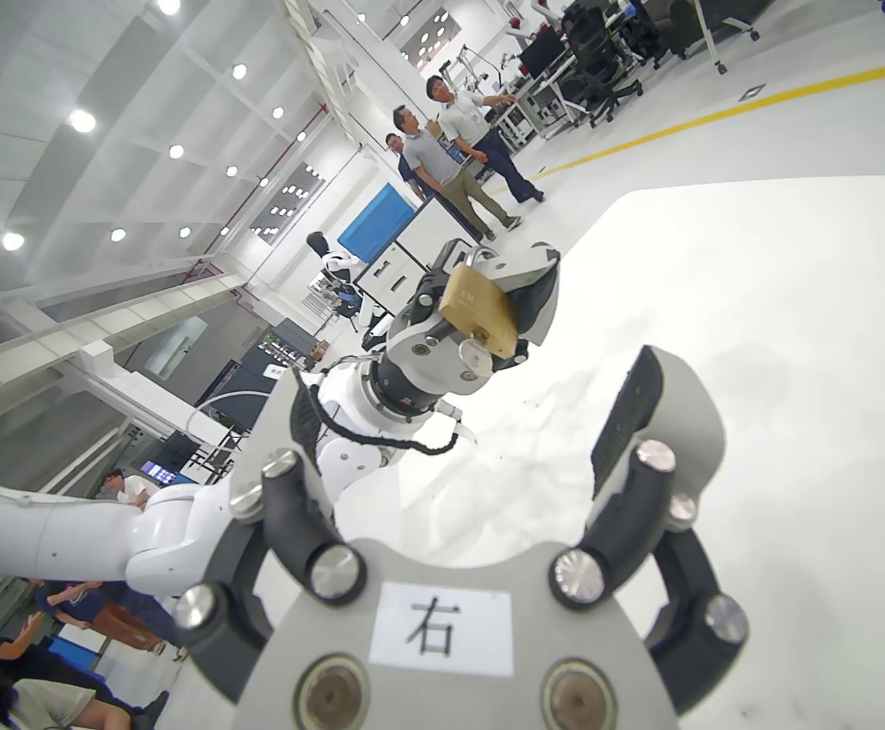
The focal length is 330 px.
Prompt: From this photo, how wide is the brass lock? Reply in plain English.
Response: Maybe 3.2 centimeters.

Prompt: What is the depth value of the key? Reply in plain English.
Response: 20.0 centimeters, roughly.

